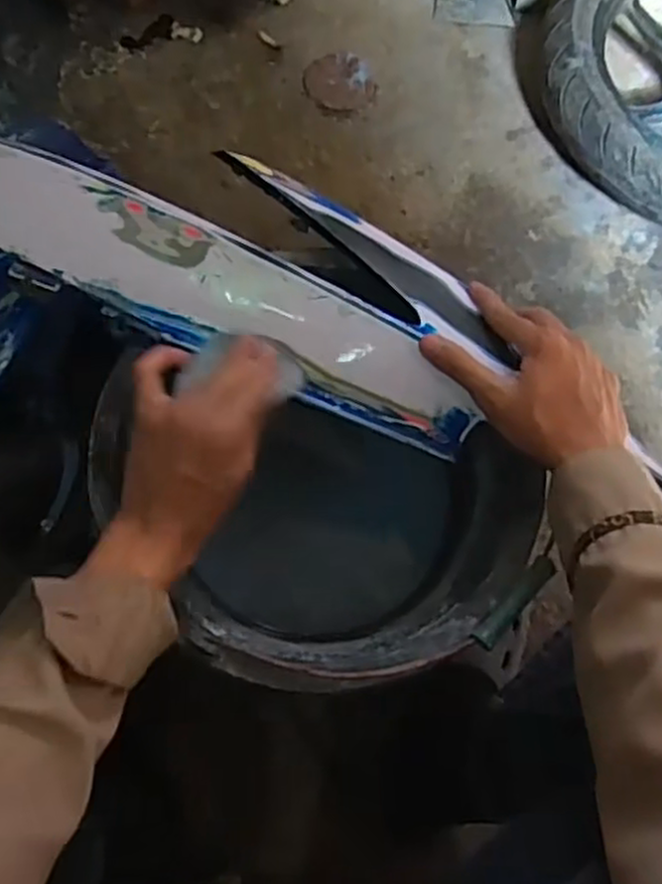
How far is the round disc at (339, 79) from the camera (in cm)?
98.4
